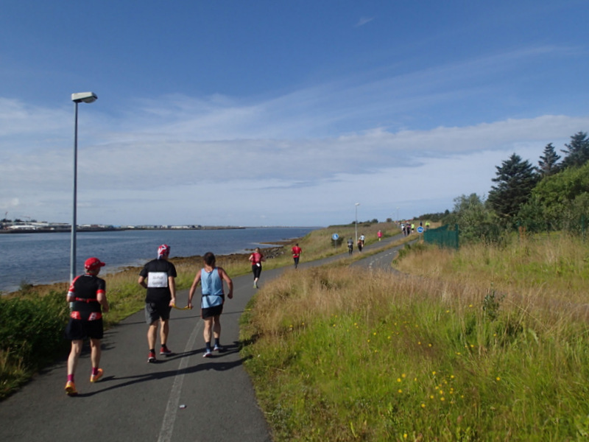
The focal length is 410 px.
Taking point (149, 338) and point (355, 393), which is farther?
point (149, 338)

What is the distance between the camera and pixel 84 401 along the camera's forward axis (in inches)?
199

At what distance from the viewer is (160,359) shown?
22.5 feet

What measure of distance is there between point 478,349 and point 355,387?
5.64 feet

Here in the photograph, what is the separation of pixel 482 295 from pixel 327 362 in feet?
10.7

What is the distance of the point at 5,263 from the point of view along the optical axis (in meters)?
46.5

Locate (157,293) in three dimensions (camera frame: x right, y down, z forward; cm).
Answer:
(-231, 122, 687)

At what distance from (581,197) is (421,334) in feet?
113

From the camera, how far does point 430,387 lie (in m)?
4.48

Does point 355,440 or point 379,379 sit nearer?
point 355,440

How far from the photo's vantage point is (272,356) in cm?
645

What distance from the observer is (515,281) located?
1209 cm

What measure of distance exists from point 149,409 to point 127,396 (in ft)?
2.04

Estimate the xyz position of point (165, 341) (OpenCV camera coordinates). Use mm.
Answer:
(-2226, 2074, 7023)

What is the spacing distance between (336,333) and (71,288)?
4.02 meters

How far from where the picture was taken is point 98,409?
189 inches

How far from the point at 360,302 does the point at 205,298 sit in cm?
314

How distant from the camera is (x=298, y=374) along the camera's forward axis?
5762 mm

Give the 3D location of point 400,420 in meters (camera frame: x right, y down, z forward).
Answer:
(1.05, 1.97, 4.04)

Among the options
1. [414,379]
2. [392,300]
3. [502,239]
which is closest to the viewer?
[414,379]

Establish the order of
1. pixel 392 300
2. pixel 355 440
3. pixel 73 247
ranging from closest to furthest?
pixel 355 440 < pixel 392 300 < pixel 73 247

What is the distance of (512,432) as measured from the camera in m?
3.66

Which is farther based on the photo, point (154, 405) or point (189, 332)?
point (189, 332)
